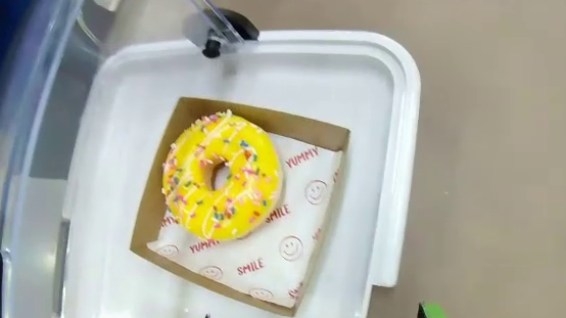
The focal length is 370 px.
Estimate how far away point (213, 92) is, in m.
0.30
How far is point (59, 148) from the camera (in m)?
0.30
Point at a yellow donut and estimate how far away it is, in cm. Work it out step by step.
Position in the image: (224, 214)
Endpoints: (175, 218), (268, 137)
Span in pixels = √((268 - 175)² + (218 - 137)²) = 123 px
Physical span ≈ 8.9 cm
Distance = focal length · physical span / span in pixels = 370 · 8.9 / 123 = 26.8 cm
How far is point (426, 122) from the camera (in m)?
0.26
